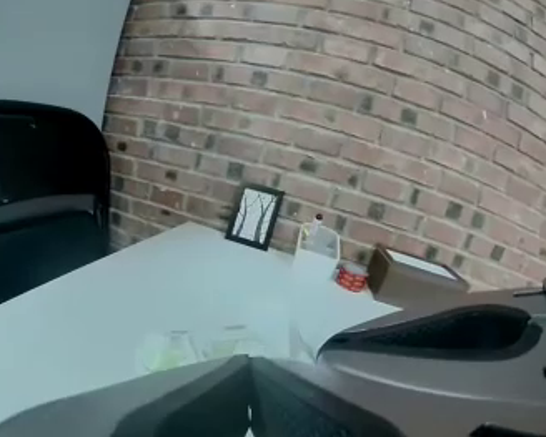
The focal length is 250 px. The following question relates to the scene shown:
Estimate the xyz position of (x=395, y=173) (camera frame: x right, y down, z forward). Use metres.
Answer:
(0.290, -0.108, 0.571)

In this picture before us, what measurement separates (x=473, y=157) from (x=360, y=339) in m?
0.66

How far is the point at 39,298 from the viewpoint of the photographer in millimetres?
230

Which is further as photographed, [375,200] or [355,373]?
[375,200]

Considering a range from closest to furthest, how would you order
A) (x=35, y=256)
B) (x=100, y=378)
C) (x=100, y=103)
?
(x=100, y=378) → (x=35, y=256) → (x=100, y=103)

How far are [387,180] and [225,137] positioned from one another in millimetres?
407

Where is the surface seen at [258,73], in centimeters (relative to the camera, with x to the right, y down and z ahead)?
(-2.9, -35.5, 57.2)

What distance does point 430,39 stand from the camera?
1.614ft

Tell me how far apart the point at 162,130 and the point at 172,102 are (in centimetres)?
8.2

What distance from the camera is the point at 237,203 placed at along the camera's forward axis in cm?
61.9

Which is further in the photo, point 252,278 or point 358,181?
point 358,181

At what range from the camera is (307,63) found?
551 mm

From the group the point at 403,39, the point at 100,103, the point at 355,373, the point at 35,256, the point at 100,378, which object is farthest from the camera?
the point at 100,103

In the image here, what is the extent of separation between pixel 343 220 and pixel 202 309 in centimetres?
41.1

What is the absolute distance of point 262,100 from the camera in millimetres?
585

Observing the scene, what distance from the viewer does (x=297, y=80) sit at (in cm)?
56.3

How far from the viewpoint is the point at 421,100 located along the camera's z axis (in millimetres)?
527

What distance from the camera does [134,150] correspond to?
655 millimetres

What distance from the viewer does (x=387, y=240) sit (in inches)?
23.77

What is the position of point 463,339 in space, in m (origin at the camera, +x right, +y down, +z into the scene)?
(0.094, 0.057, 0.100)

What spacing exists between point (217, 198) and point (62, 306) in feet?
1.50

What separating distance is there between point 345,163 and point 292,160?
0.415ft
